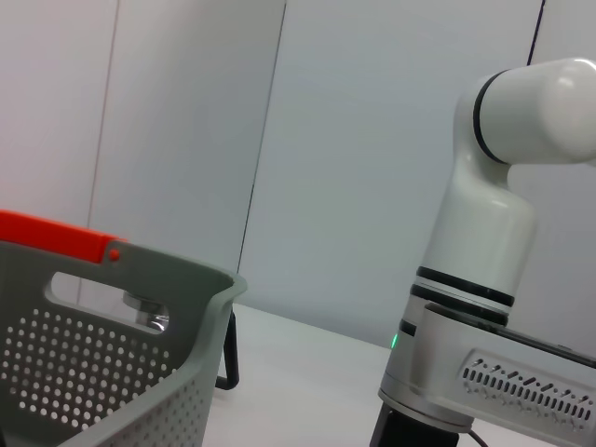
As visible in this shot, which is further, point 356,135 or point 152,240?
point 356,135

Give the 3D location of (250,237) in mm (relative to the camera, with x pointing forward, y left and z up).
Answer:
(988, 73, -18)

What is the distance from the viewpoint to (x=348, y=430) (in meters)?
0.61

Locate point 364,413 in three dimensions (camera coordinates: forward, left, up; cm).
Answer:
(65.5, -8.3, -21.4)

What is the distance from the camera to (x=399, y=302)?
0.93 metres

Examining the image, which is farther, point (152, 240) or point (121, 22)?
point (152, 240)

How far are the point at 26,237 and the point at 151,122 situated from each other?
0.27 meters

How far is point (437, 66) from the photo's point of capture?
2.900 feet

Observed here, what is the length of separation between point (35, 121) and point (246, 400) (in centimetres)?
35.8

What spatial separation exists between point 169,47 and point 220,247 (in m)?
0.34

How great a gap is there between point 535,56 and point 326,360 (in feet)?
1.79

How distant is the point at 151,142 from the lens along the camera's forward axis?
69.5cm

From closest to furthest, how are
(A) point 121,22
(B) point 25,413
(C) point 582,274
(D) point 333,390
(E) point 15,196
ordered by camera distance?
(B) point 25,413, (E) point 15,196, (A) point 121,22, (D) point 333,390, (C) point 582,274

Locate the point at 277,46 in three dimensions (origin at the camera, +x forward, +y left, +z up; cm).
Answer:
(94.6, 2.4, 30.1)

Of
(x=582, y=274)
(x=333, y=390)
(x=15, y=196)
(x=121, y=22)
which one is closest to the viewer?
(x=15, y=196)

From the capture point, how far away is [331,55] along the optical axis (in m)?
0.92

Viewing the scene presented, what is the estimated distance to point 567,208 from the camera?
85.2 centimetres

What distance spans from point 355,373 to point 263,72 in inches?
19.45

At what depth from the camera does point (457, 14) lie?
872 millimetres

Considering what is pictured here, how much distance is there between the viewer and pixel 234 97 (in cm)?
85.4

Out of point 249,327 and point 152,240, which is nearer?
point 152,240

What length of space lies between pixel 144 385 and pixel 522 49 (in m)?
0.73

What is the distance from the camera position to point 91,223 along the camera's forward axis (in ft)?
2.07
